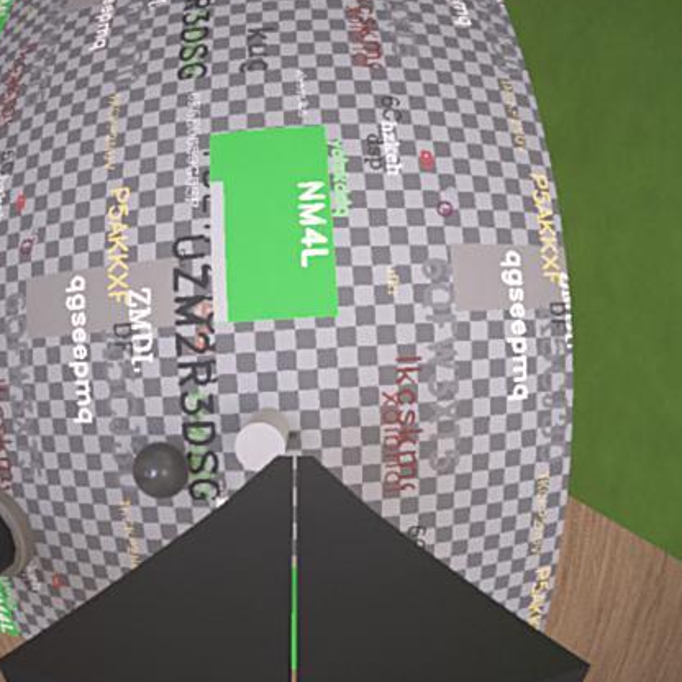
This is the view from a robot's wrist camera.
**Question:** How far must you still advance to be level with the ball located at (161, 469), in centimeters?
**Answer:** The ball located at (161, 469): 13.4 cm.

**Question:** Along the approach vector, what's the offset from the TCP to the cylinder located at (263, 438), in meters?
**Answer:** Close to 0.111 m.

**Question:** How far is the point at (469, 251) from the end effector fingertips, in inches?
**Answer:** That's about 9.8 in.

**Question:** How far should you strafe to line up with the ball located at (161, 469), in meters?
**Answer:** Approximately 0.091 m left.

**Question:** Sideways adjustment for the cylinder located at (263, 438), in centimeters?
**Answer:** Looks like 1.9 cm left.

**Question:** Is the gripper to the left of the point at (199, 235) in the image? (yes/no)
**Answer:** no

